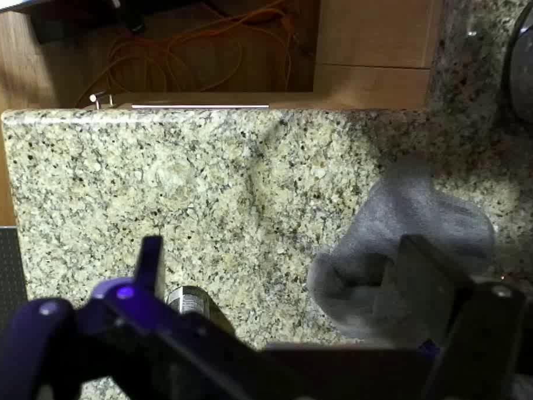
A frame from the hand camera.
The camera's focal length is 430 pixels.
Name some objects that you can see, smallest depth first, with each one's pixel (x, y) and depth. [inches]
- gray cloth: [355, 284], 22.7 in
- orange extension cord: [159, 54], 52.2 in

